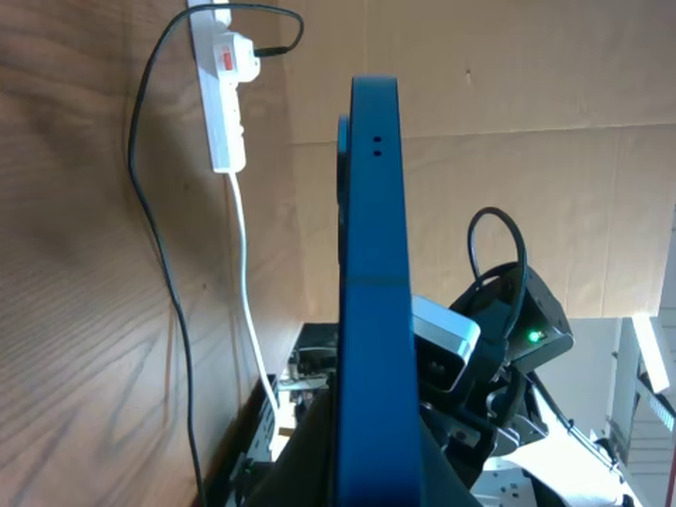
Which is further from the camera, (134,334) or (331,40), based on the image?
(331,40)

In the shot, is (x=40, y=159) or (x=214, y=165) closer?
(x=40, y=159)

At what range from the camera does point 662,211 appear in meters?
0.892

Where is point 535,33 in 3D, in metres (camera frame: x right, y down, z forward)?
(0.374, -0.417, 0.838)

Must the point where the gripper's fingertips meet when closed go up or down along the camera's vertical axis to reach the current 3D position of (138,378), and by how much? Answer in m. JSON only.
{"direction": "down", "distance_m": 0.068}

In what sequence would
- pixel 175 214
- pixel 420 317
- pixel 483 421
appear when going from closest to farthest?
pixel 420 317
pixel 483 421
pixel 175 214

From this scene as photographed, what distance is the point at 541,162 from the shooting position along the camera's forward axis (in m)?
0.902

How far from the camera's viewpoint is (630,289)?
3.110 ft

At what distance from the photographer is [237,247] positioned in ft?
2.044

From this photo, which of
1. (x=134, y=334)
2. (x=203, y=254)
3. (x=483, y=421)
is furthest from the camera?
(x=203, y=254)

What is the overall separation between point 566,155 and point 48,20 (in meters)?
0.876

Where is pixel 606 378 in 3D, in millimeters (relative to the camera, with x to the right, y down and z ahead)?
(2208, 1026, 3608)

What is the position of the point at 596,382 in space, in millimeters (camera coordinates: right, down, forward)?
(2134, 1064, 3627)

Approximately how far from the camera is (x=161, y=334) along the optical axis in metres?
0.421

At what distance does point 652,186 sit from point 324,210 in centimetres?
67.8

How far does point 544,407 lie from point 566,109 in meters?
0.702

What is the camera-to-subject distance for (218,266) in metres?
0.559

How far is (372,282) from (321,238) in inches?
37.46

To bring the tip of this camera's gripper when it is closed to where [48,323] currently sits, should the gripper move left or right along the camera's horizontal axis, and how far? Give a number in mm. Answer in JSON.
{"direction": "left", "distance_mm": 182}

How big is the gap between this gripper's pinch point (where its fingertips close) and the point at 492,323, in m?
0.217

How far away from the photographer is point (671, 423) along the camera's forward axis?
3266 millimetres

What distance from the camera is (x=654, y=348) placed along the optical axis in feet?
10.086

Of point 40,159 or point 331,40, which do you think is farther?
point 331,40

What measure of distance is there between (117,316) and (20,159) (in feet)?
0.440

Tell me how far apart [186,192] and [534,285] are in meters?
0.349

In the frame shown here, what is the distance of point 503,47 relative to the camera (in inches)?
33.60

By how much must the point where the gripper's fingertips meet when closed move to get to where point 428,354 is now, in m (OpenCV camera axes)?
(0.041, 0.017, 0.132)
